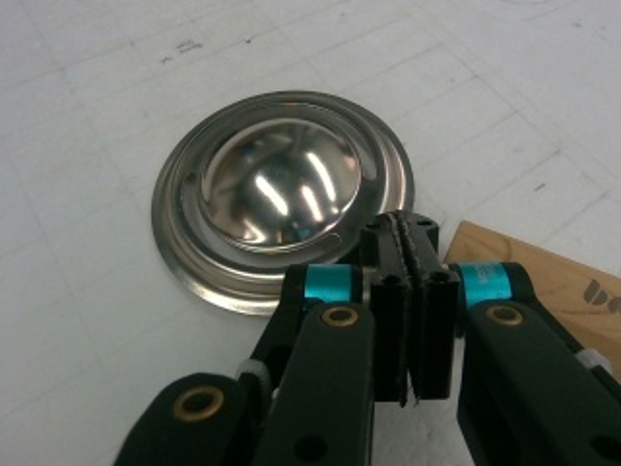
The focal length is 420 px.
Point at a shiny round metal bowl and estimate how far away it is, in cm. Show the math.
Position in the image: (284, 171)
Endpoints: (171, 267), (372, 114)
Apparent size = √((372 − 171)² + (267 − 114)²) = 253 px
True size ≈ 7.5 cm
Depth = focal length × true size / apparent size = 420 × 7.5 / 253 = 12.5 cm
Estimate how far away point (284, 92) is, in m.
0.14
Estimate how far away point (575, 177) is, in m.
0.13
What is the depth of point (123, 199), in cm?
11.8
